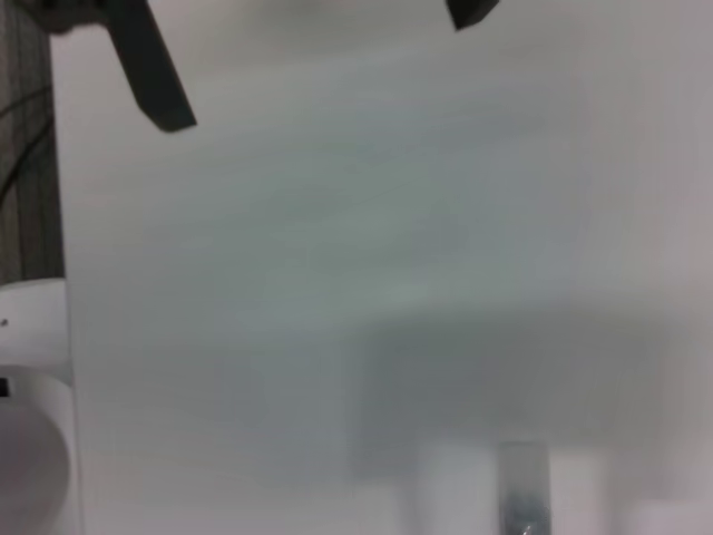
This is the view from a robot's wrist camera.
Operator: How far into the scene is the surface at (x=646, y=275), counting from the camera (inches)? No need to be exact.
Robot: 8 in
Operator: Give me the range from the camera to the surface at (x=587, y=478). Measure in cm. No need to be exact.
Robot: 21 cm
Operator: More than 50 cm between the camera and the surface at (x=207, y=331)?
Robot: no
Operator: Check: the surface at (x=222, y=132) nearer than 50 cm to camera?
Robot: yes
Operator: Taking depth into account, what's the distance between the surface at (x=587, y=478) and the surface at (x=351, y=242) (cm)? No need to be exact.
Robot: 10 cm
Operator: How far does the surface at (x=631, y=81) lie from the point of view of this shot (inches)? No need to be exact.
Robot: 9 in
